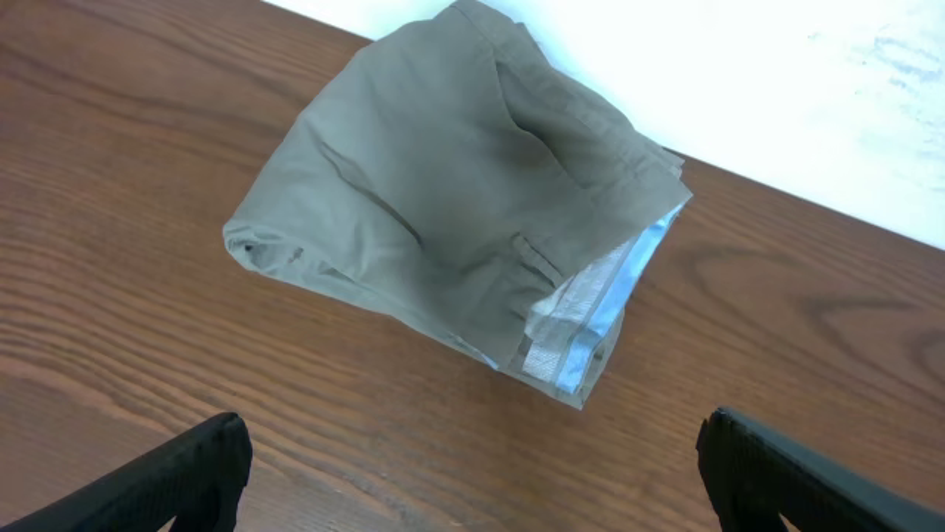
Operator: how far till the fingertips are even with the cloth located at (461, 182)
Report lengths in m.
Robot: About 0.276m.
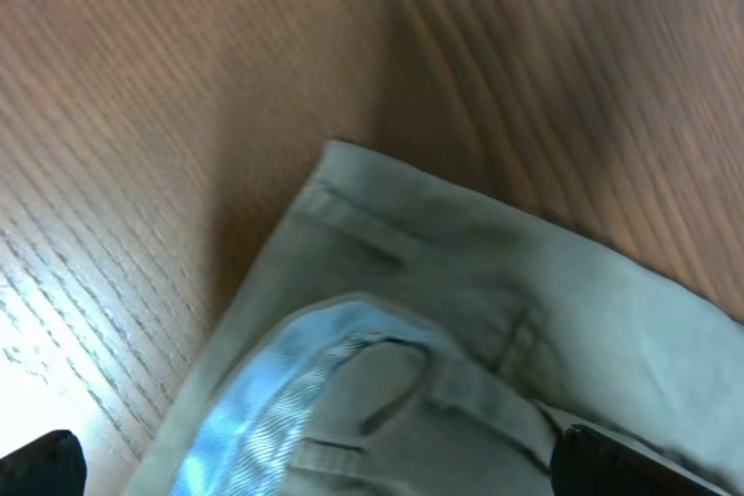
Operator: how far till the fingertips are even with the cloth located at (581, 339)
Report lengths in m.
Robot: About 0.122m.
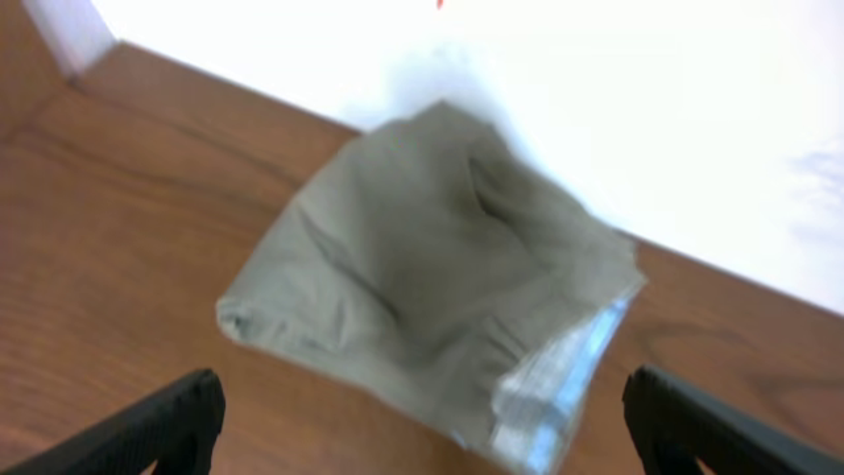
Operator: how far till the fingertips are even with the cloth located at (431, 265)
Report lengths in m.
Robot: About 0.232m.
